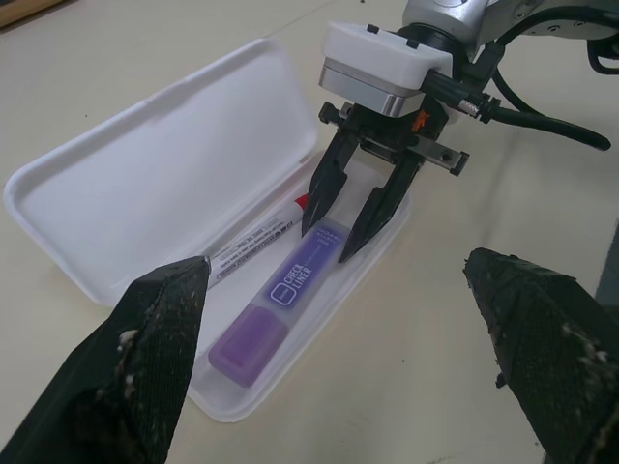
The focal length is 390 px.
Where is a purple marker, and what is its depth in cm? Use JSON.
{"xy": [250, 342], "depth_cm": 21.8}
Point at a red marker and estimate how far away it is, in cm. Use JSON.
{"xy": [239, 251], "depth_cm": 26.5}
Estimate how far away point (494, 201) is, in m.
0.30
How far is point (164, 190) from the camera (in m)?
0.24
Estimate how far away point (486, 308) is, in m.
0.09
